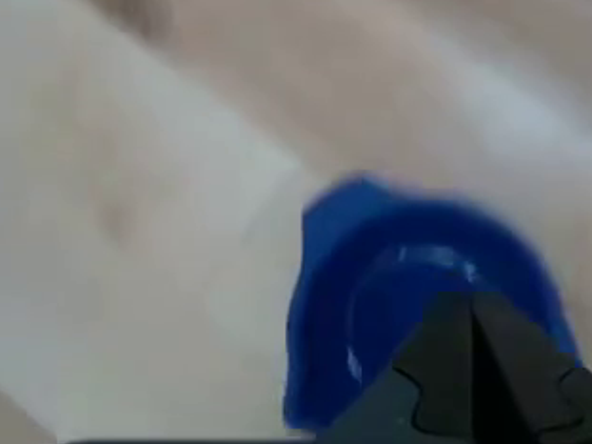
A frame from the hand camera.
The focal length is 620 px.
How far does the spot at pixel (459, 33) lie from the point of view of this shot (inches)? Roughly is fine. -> 6 inches
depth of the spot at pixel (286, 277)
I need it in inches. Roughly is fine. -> 6 inches
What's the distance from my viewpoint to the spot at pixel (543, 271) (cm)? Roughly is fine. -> 13 centimeters
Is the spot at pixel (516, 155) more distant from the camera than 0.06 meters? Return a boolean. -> true
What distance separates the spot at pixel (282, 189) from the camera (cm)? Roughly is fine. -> 15 centimeters
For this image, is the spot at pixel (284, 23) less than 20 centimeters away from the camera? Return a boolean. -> true
